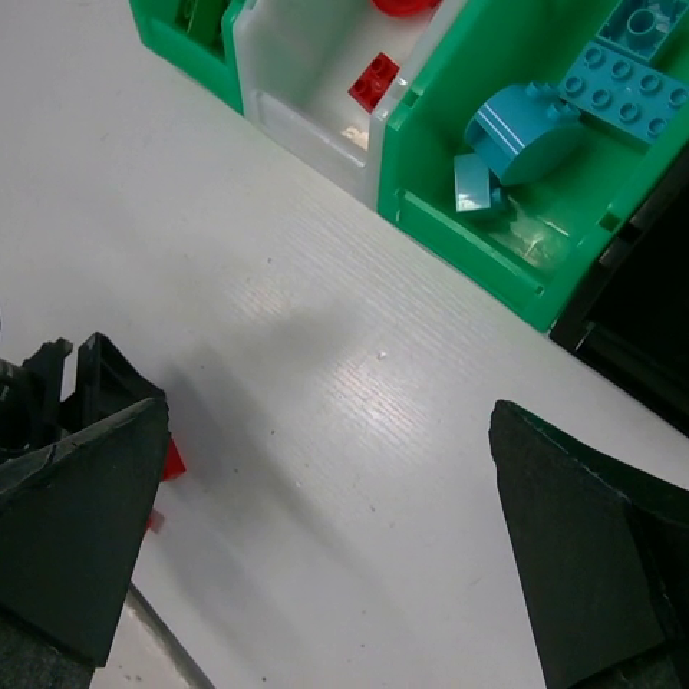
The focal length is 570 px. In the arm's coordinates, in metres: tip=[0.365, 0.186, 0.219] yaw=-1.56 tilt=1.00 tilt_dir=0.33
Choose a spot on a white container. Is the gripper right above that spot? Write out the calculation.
White container: pixel (305, 50)
Where the gripper would land: (490, 388)
Offset right in the picture ≈ -0.110 m
Offset up in the picture ≈ 0.216 m
Picture right, in the arm's axes = (cos(yaw), sin(yaw)) = (cos(-1.56), sin(-1.56)) = (0.011, -1.000)
Picture up, in the arm's axes = (-sin(yaw), cos(yaw)) = (1.000, 0.011)
Move = offset right · picture right + offset up · picture up = -0.110 · (0.011, -1.000) + 0.216 · (1.000, 0.011) = (0.215, 0.112) m
Goal = tip + move = (0.365, 0.186) + (0.215, 0.112) = (0.580, 0.298) m
Length of the move = √(0.215² + 0.112²) = 0.242 m
Lined up (within 0.02 m)? 0.242 ≥ 0.02, so no
